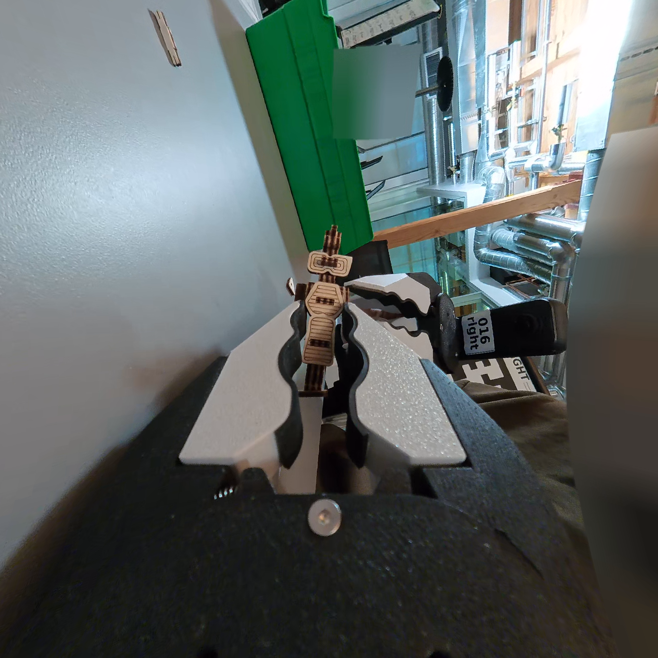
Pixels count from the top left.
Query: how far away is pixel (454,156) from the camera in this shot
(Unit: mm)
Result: From where the picture was taken, pixel (454,156) is about 4628 mm away.
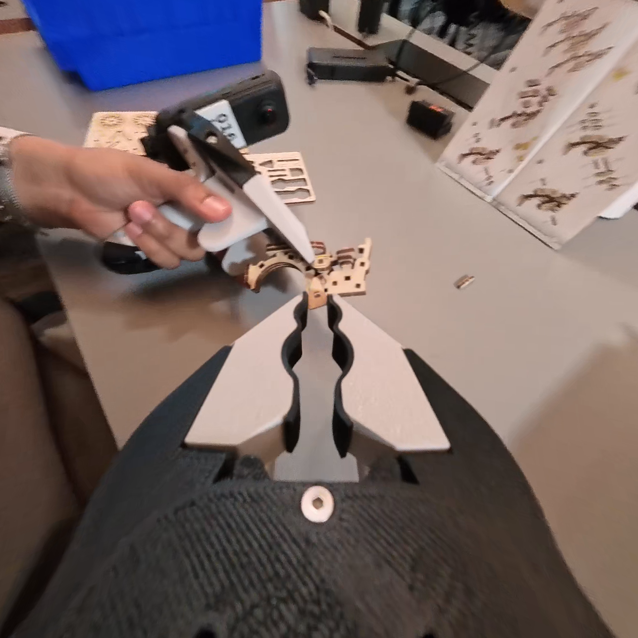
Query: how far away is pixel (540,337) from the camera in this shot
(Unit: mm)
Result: From where the picture was taken, pixel (540,337) is about 235 mm away.
